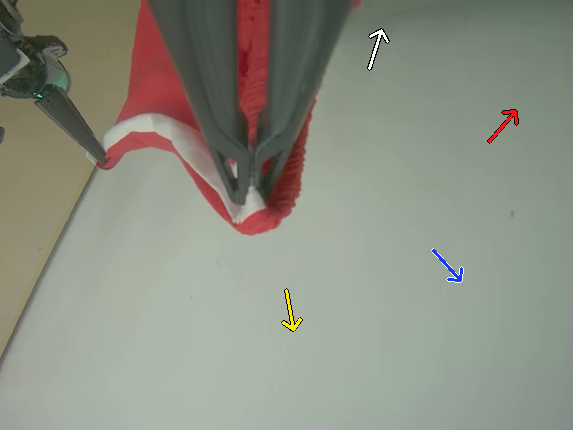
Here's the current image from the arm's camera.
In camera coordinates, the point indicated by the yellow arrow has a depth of 52.6 cm.
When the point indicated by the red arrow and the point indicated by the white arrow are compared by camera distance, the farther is the point indicated by the white arrow.
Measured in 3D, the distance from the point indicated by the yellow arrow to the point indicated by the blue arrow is 27.4 cm.
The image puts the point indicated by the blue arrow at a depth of 41.9 cm.
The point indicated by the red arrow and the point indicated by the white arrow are 31.8 cm apart.
